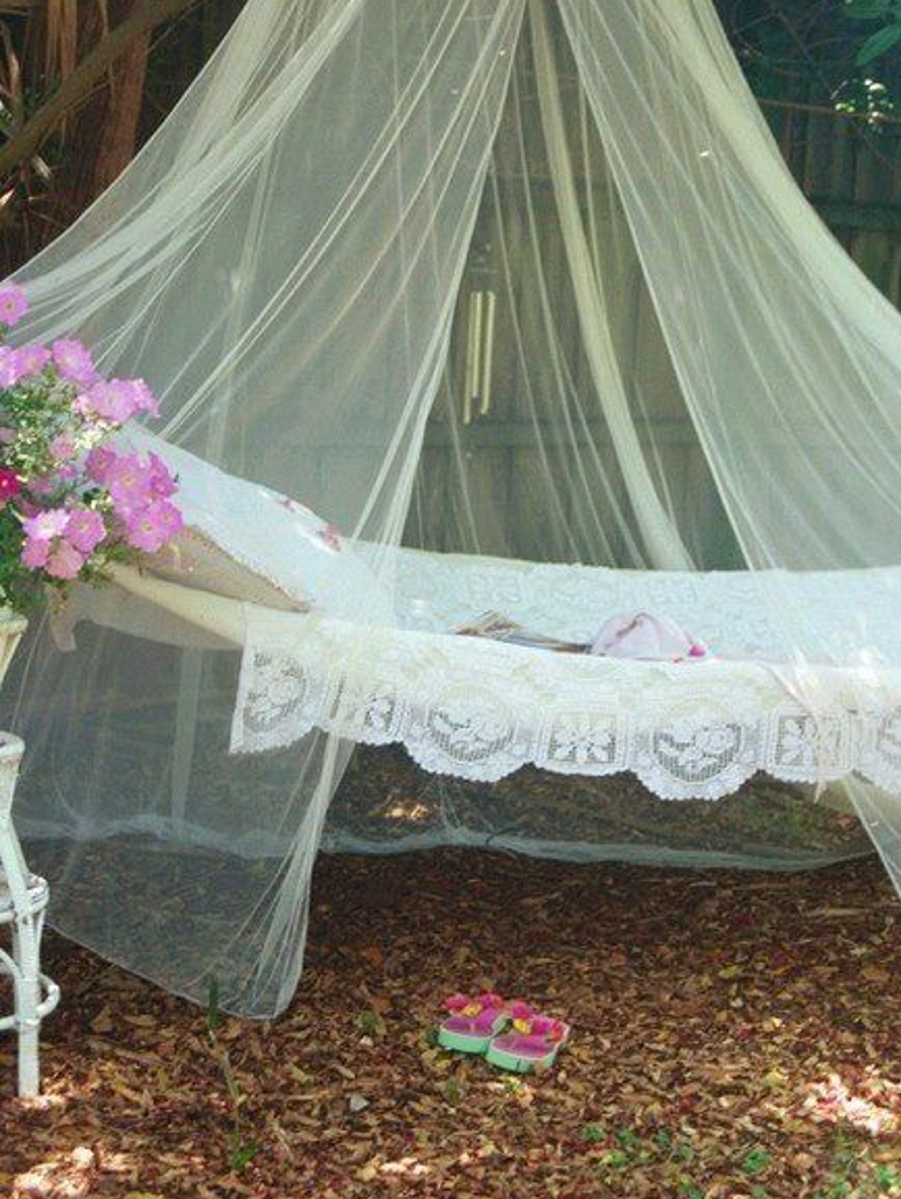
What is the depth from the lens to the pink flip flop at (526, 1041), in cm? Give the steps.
Edge pixels: (541, 1013), (511, 1073)
Real span parallel to the image plane ~ 10.6 cm
Apparent span = sqrt((541 - 511)**2 + (1073 - 1013)**2) = 67 px
Focal length ~ 1980 px
Distance from the camera = focal length * real span / apparent span = 1980 * 10.6 / 67 = 313.3 cm
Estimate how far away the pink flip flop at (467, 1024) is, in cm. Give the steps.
Edge pixels: (438, 1024), (504, 1024)
Real span parallel to the image plane ~ 10.7 cm
Apparent span = 504 - 438 = 66 px
Distance from the camera = focal length * real span / apparent span = 1980 * 10.7 / 66 = 321.0 cm
